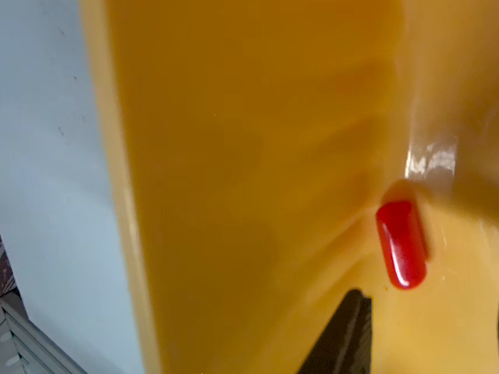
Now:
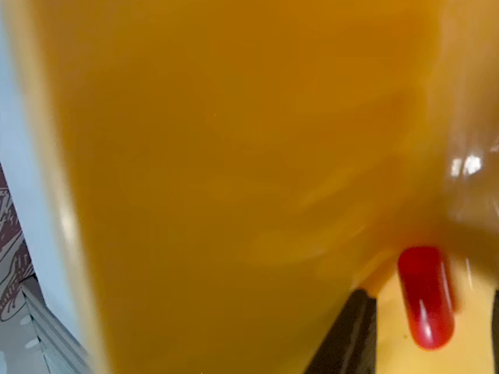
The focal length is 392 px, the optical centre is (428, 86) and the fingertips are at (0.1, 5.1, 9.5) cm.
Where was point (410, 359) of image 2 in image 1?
[393, 307]
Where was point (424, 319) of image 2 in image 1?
[400, 261]
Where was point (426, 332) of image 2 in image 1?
[401, 272]
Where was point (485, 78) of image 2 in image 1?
[444, 49]
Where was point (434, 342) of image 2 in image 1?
[409, 282]
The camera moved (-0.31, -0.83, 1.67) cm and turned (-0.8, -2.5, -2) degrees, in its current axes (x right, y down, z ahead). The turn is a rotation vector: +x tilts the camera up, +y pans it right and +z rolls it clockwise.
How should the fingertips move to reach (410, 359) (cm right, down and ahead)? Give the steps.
Same point in image 1: (393, 307)
Lens distortion: small
Without the rotation = (393, 307) rotated by (0.8, 2.5, 2) degrees = (403, 298)
Disparity in y = 298 - 359 = -61 px
Pixels from centre = 298 - 86 = 212 px
Depth = (focal length * move down - pixels from centre * move ahead) / disparity = (392 * (-0.83) - 212 * 1.67) / (-61) = (-325.36 - 354.04) / (-61) = -679.4 / (-61) = 11.1 cm
Right of the camera ≈ -0.5 cm
Down from the camera ≈ 7.2 cm
From the fingertips = (right, down, depth) - fingertips = (-0.5, 7.2, 11.1) - (0.1, 5.1, 9.5) = (-0.6, 2.1, 1.6) cm
Is that point where the fingertips would close? no
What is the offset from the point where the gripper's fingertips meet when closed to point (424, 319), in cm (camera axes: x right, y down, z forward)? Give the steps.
Same point in image 1: (400, 261)
Lens distortion: small
Without the rotation = (400, 261) rotated by (0.8, 2.5, 2) degrees = (411, 253)
Disparity in y = 253 - 319 = -66 px
Pixels from centre = 253 - 86 = 167 px
Depth = (focal length * move down - pixels from centre * move ahead) / disparity = (392 * (-0.83) - 167 * 1.67) / (-66) = (-325.36 - 278.89) / (-66) = -604.25 / (-66) = 9.2 cm
Right of the camera ≈ -0.1 cm
Down from the camera ≈ 5.1 cm
From the fingertips = (right, down, depth) - fingertips = (-0.1, 5.1, 9.2) - (0.1, 5.1, 9.5) = (-0.2, 0.0, -0.3) cm
Is that point where the fingertips would close? yes
